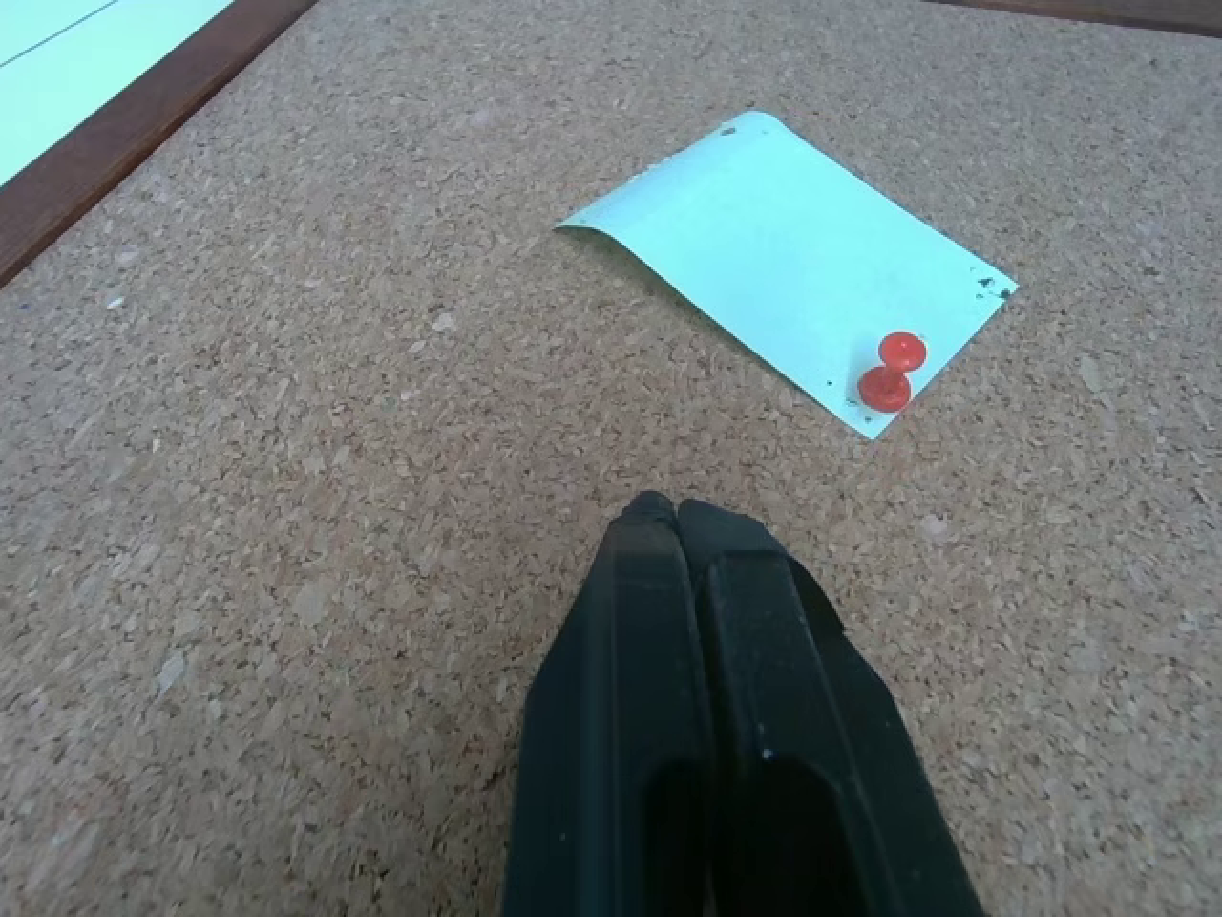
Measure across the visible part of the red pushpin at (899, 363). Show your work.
True span ≈ 1.3 cm
Edges: (874, 407), (915, 336)
Span in the image = √((915 - 874)² + (407 - 336)²) = 82 px
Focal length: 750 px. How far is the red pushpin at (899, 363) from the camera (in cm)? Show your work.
Depth = focal length · true span / span in the image = 750 · 1.3 / 82 = 11.9 cm
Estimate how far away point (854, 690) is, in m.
0.07
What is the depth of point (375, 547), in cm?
10.4
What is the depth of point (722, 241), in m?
0.14
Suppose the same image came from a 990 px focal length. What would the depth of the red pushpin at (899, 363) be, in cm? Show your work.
Depth = focal length · true span / span in the image = 990 · 1.3 / 82 = 15.7 cm
